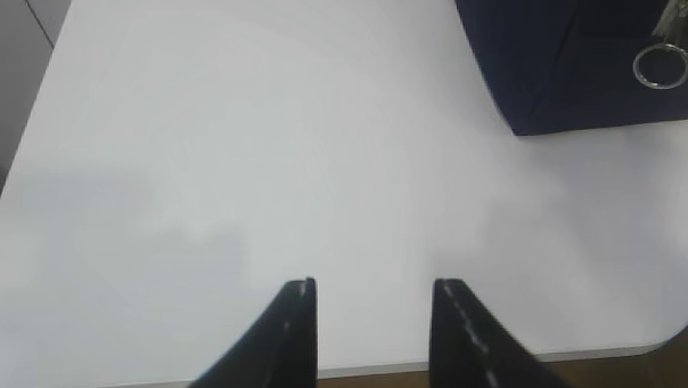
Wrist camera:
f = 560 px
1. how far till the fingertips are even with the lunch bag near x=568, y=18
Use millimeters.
Close to 235 millimeters.
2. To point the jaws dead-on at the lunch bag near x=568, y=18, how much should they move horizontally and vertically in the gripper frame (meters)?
Shift 0.114 meters right and 0.038 meters up.
